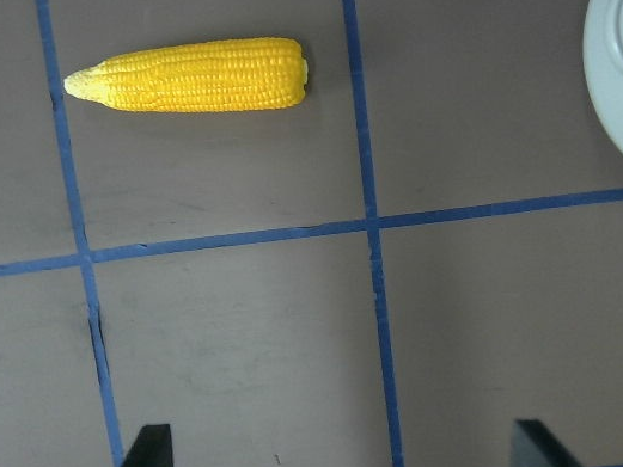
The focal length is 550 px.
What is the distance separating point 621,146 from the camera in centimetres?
40.8

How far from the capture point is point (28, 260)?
454 mm

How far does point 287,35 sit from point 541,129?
0.215 metres

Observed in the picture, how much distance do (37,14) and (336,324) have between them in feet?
1.137

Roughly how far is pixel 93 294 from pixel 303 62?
25.5 centimetres

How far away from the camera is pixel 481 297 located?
462 millimetres

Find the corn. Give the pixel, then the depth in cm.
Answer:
[189, 75], 39.5 cm

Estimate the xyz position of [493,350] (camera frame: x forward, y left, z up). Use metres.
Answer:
(0.467, -0.152, -0.098)

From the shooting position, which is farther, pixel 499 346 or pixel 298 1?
pixel 499 346

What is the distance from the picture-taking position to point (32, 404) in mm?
469

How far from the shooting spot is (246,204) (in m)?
0.451

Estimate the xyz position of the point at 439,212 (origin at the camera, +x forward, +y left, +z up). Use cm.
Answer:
(45.3, -10.4, 1.8)

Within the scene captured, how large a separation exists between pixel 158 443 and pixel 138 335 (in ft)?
1.146

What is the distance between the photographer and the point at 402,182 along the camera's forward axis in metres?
0.450

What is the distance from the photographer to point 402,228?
0.454 m

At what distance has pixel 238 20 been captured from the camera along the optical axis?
0.434 meters

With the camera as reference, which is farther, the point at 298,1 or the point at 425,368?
the point at 425,368
